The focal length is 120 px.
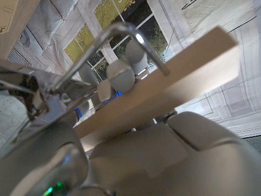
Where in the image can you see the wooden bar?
[170,76]

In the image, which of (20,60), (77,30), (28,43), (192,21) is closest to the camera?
(192,21)

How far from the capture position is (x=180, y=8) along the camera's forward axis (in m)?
0.32

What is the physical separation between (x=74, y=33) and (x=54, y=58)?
17.6 cm

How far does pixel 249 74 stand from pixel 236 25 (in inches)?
6.94

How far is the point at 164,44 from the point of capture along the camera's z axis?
364mm

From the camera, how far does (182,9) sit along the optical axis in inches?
12.64

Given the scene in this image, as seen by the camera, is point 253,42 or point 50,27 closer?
point 253,42

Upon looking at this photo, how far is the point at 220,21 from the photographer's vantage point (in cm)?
32.3

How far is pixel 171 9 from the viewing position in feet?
1.06

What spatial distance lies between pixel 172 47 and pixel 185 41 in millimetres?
33

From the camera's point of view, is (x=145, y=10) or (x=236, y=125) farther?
(x=236, y=125)

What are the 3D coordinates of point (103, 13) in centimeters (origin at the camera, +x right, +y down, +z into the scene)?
(-8.6, -24.2, 37.4)

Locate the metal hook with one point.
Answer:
(138,37)

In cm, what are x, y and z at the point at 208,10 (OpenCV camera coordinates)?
(17.6, -18.6, 31.6)

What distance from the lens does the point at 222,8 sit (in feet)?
1.02

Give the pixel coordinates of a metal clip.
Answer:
(18, 81)

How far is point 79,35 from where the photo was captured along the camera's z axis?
17.00 inches

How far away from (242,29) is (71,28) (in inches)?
19.63

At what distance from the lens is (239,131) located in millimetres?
561
